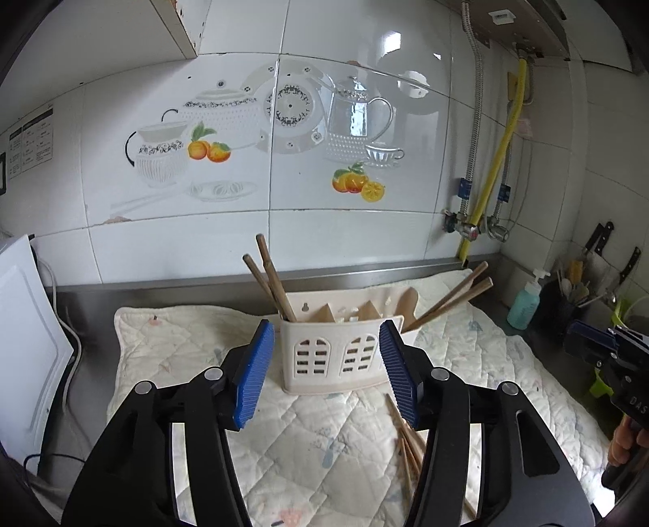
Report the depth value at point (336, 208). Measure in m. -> 0.41
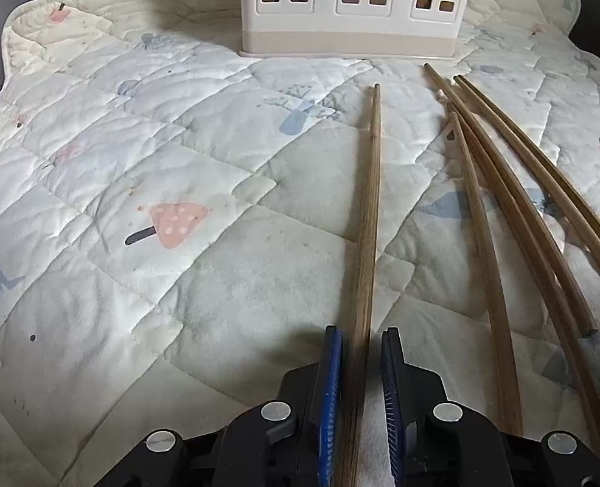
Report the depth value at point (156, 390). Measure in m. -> 0.11
